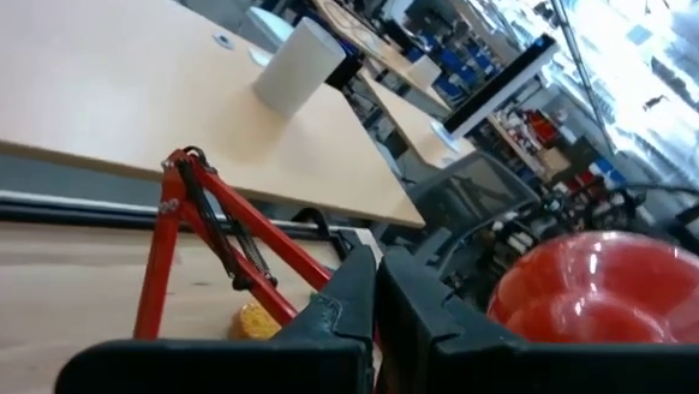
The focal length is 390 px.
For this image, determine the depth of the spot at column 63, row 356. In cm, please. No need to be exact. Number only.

38

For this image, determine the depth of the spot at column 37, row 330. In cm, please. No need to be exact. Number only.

38

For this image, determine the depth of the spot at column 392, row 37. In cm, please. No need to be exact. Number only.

413

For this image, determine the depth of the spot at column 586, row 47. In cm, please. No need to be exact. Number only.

486

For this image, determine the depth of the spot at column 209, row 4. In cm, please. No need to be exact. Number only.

350

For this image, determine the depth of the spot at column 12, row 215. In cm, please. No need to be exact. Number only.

43

